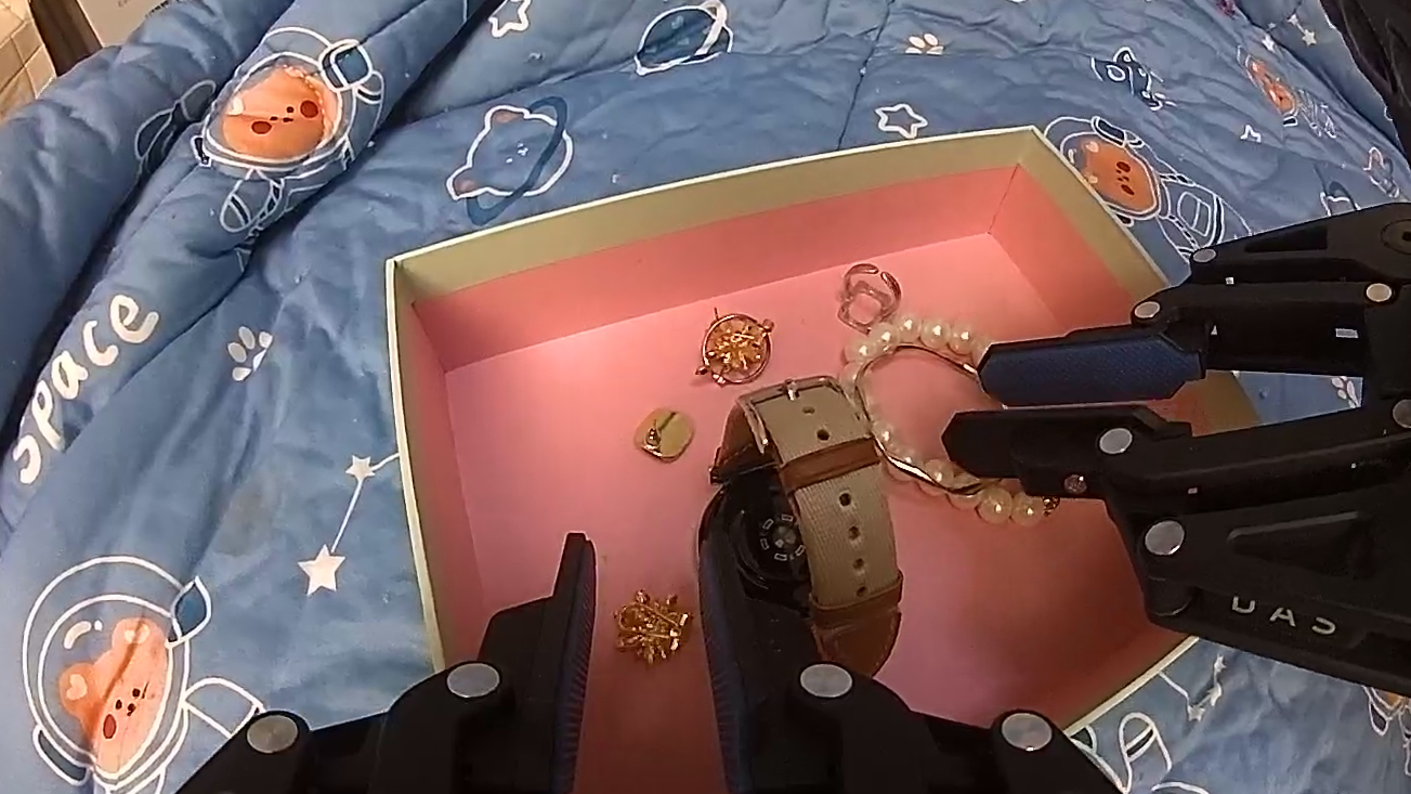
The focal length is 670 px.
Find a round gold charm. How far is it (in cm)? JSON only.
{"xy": [737, 349], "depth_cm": 18.3}
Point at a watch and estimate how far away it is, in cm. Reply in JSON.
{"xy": [817, 483], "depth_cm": 10.8}
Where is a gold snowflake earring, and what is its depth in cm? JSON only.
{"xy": [653, 627], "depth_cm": 14.7}
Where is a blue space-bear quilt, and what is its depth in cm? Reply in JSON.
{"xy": [102, 354], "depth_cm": 15.9}
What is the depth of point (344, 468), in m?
0.170
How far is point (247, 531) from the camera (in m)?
0.156
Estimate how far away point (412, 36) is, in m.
0.222
